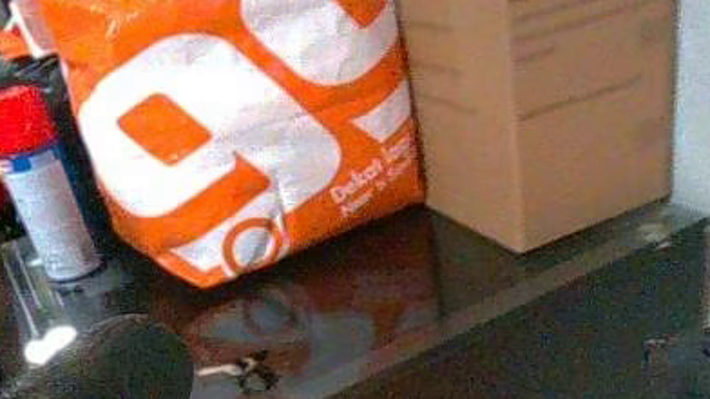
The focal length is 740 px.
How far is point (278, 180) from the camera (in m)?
0.593
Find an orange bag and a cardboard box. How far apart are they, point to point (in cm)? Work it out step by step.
Orange bag: at (236, 87), depth ≈ 55.9 cm
Cardboard box: at (540, 31), depth ≈ 51.5 cm
Gap across the image ≈ 22.2 cm
Depth gap = 55.9 - 51.5 = 4.4 cm
Straight-line distance = √(gap across the image² + depth gap²) = √(22.2² + 4.4²) = 22.6 cm
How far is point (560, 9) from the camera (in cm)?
51.6
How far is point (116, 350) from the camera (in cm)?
8.6
